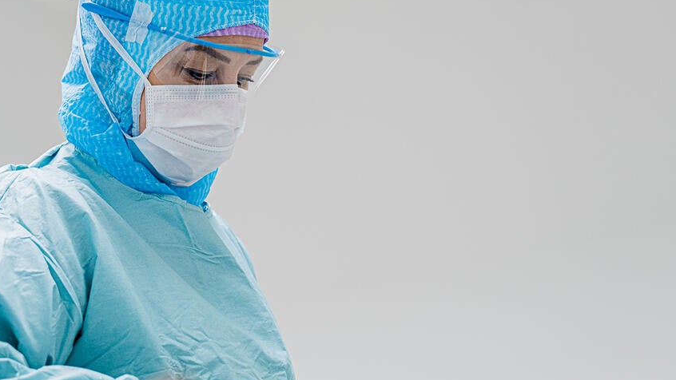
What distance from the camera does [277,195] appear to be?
10.4 ft

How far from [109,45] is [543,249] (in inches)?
68.3

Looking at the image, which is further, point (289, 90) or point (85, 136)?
point (289, 90)

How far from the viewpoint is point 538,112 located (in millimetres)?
2769

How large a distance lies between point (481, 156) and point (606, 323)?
0.63 metres

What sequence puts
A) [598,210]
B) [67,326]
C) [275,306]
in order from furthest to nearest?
1. [275,306]
2. [598,210]
3. [67,326]

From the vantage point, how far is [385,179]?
2984 millimetres

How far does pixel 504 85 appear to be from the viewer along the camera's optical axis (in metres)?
2.85

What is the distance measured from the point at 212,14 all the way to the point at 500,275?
1709 mm

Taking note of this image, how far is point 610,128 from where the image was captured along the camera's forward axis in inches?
104

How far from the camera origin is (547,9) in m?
2.83

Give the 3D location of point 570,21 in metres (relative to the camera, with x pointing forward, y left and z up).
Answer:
(2.78, -0.69, 0.50)

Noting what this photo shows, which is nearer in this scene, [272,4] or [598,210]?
[598,210]

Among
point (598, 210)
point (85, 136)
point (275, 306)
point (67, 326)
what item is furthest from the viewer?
point (275, 306)

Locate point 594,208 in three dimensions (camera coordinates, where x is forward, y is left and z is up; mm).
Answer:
(2626, -726, -54)

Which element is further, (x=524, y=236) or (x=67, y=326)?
(x=524, y=236)

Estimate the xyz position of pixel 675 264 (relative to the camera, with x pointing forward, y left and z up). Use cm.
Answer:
(249, -91, -20)

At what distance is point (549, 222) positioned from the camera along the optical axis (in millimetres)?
2682

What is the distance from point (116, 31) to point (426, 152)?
1798 mm

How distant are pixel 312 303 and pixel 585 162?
0.99 metres

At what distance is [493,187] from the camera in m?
2.79

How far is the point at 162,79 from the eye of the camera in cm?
124

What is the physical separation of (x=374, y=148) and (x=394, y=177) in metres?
0.13
